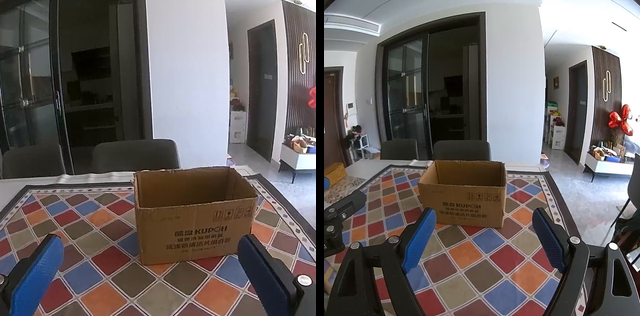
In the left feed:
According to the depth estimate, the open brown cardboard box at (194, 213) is 353 millimeters from the camera.
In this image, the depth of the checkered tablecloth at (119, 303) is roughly 307 millimeters.
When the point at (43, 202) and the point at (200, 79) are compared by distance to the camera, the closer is the point at (43, 202).
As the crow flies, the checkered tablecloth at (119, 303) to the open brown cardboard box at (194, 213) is 213 millimeters.
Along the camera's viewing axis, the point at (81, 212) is 591 millimeters out.
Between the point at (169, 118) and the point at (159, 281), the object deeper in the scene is the point at (169, 118).
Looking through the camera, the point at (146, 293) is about 331 millimeters away.
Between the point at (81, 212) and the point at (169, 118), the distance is 1107 millimeters.
